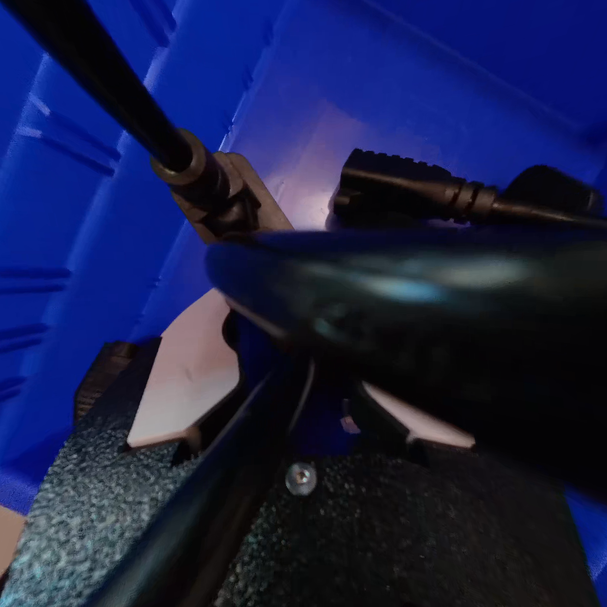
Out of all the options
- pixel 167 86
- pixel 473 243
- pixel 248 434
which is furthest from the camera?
pixel 167 86

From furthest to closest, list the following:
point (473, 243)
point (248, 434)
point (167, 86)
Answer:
point (167, 86)
point (248, 434)
point (473, 243)

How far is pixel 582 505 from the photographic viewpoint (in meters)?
0.084

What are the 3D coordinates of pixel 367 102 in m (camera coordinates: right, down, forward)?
(0.033, -0.104, 0.132)

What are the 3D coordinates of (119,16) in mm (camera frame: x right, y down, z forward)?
(-51, -79, 70)

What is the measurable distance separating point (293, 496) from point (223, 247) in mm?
56

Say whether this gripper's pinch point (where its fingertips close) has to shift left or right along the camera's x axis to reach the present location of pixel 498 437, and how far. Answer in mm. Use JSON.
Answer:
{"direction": "right", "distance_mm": 39}

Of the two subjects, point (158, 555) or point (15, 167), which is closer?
point (158, 555)

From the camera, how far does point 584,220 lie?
95 mm

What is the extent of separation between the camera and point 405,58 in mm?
129

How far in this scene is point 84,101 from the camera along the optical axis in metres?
0.072

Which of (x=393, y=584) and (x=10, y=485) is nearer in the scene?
(x=393, y=584)

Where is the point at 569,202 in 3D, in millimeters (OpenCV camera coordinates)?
(105, -40, 101)

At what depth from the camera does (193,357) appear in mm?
80

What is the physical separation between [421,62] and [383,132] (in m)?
0.037

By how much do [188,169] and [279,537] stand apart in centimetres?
7.6

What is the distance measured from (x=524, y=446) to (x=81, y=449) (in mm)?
91

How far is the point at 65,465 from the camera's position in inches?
2.14

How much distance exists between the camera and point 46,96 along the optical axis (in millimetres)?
65

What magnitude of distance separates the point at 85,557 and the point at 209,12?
156mm

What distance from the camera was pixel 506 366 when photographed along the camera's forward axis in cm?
3.3

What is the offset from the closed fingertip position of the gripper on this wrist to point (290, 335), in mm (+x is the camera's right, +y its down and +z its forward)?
(-2, 17, -91)

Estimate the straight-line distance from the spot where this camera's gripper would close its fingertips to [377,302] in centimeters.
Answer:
10.0

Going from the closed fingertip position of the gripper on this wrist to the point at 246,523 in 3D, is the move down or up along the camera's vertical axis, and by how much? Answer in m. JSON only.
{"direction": "down", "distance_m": 0.048}

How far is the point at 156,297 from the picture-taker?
14.6 centimetres

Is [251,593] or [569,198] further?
[569,198]

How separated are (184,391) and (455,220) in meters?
0.125
